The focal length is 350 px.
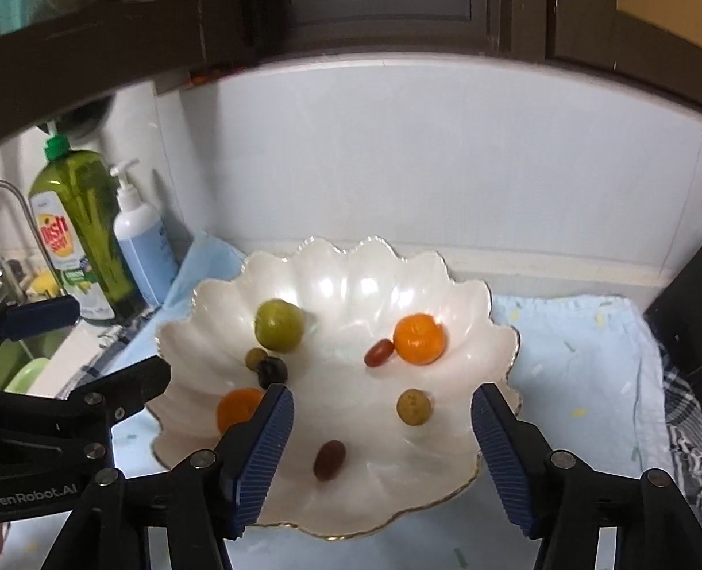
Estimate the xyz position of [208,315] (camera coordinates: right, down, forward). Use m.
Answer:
(-0.133, 0.027, 0.310)

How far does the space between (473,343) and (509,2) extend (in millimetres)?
345

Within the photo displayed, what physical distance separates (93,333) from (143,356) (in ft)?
0.41

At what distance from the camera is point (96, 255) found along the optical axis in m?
0.33

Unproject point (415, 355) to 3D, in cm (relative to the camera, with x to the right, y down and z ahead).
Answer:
(5.3, 5.8, 28.5)

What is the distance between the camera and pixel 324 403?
0.28 m

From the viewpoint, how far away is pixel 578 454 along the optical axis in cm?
20.8

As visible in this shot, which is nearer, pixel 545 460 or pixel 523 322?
pixel 545 460

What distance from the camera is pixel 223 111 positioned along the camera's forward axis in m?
0.31

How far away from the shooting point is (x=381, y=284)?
0.34m

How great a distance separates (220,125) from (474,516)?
0.40 m

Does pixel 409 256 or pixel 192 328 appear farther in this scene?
pixel 409 256

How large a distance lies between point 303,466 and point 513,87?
1.136ft

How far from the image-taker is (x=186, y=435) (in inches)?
8.47

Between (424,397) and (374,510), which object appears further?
(424,397)

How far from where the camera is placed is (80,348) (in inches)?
14.01

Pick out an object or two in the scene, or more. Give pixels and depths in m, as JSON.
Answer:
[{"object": "bowl", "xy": [320, 266], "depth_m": 0.358}, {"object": "red grape", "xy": [329, 460], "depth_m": 0.220}]

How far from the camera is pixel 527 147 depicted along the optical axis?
0.27 m
